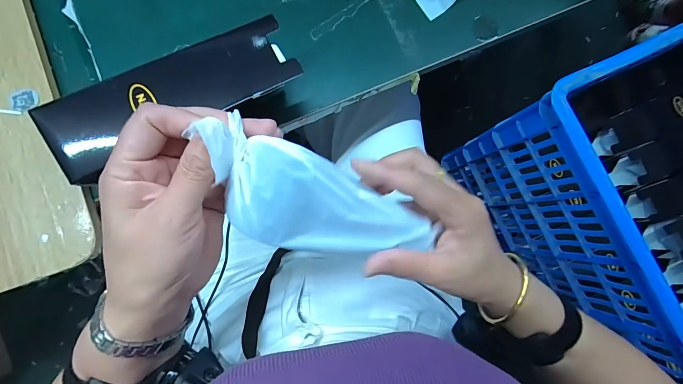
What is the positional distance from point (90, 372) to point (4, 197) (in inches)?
8.61

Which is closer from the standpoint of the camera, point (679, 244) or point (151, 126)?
point (151, 126)

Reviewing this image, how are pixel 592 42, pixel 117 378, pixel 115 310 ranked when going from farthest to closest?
pixel 592 42 > pixel 117 378 > pixel 115 310

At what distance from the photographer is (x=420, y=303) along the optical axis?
37.8 cm

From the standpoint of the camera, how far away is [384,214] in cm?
23.3

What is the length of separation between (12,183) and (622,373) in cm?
58.9

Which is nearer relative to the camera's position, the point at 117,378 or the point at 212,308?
the point at 117,378

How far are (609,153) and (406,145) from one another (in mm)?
434

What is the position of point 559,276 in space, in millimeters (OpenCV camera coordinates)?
(368, 143, 549)

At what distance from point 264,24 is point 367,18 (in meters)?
0.132

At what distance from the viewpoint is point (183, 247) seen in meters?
0.191

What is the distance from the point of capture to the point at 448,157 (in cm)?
73.7

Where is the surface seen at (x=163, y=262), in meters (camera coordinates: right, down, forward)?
(-0.103, 0.041, 0.188)

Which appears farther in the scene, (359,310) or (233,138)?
(359,310)

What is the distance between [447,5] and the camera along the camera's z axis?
1.194ft

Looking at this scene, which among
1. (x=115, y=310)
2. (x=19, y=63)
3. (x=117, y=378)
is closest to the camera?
(x=115, y=310)

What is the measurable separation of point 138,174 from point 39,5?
0.308m

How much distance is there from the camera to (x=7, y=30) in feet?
1.070

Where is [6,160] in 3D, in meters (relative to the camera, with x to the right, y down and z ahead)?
(-0.326, -0.031, 0.317)

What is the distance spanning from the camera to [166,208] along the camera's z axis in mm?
187

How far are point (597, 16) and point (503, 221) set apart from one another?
101.8 centimetres

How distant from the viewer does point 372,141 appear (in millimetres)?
476

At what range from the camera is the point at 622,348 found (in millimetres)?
288
